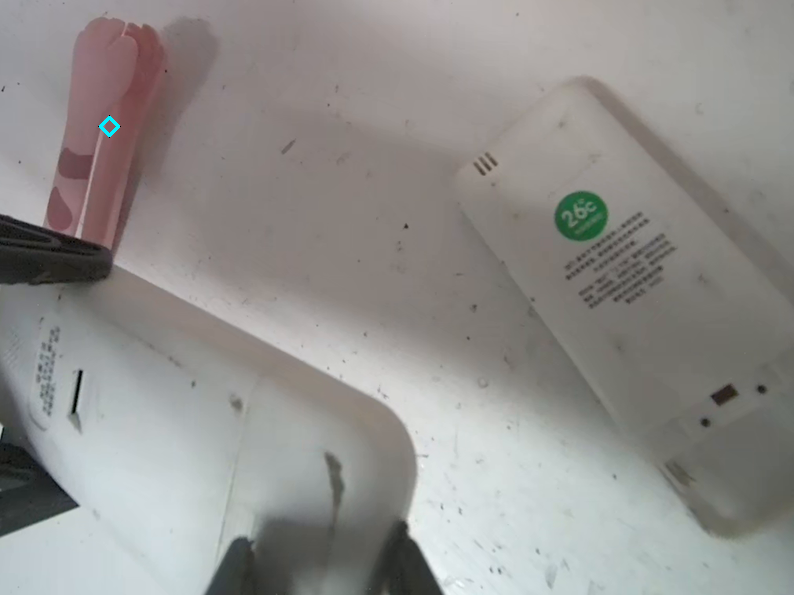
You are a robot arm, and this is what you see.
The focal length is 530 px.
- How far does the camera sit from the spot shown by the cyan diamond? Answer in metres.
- 0.252 meters
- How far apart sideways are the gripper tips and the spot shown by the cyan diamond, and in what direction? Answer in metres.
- 0.100 meters left
